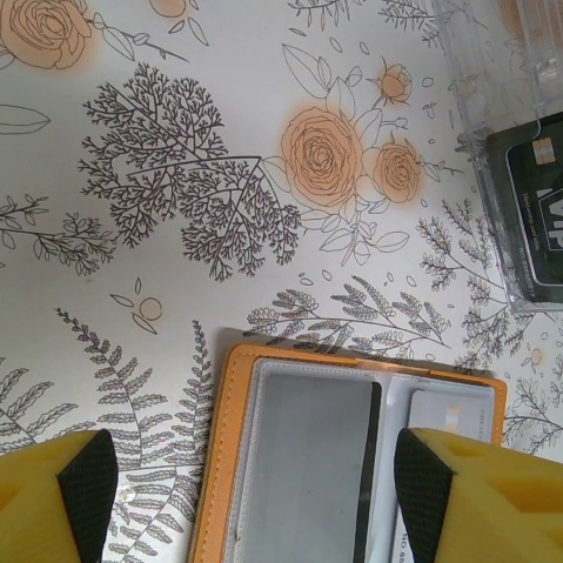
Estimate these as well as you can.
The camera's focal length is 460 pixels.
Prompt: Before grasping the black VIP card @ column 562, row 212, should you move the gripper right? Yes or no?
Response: yes

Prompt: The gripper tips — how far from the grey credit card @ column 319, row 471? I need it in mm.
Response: approx. 83 millimeters

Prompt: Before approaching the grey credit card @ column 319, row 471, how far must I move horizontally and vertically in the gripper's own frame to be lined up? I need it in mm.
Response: right by 24 millimeters and down by 62 millimeters

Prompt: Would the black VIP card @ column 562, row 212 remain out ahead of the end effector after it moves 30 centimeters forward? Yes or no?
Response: no

